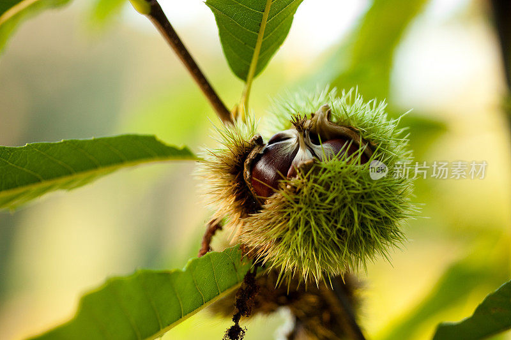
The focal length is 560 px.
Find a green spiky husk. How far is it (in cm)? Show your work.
Pixel: (321, 196)
Opposite edges: (235, 228), (409, 157)
Size in pixels = √((409 − 235)² + (228 − 157)²) = 188 px
Real size ≈ 6.1 cm
Depth = focal length × real size / size in pixels = 560 × 6.1 / 188 = 18.2 cm
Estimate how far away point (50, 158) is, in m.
0.197
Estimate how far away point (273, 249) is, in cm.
18.2
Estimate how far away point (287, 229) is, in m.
0.179
